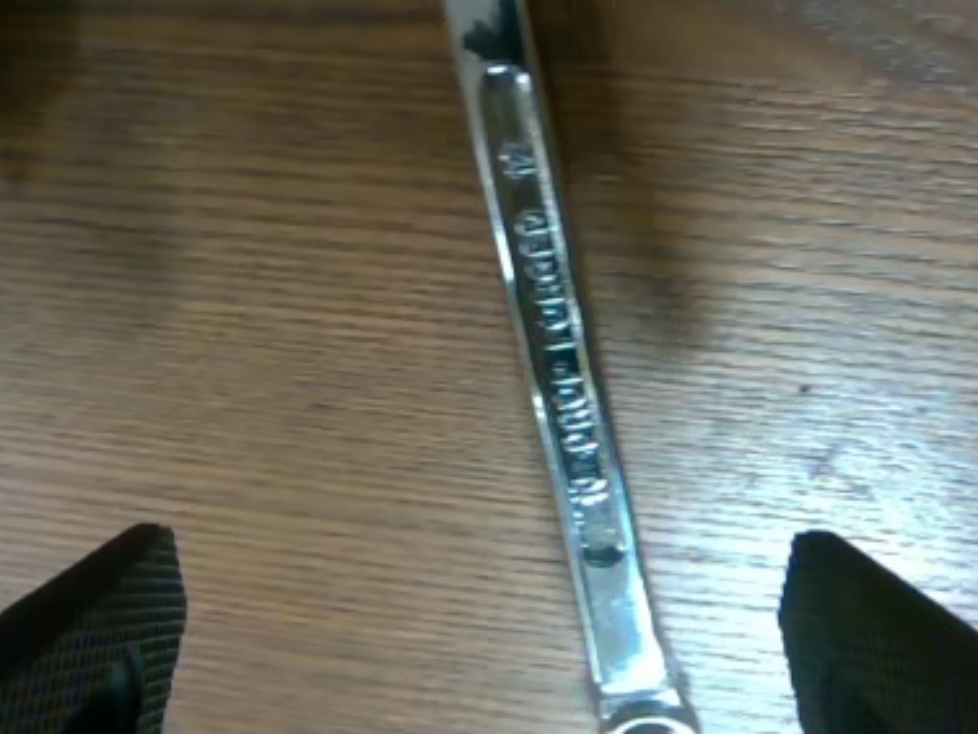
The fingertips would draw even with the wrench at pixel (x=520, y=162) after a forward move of 31 millimetres.
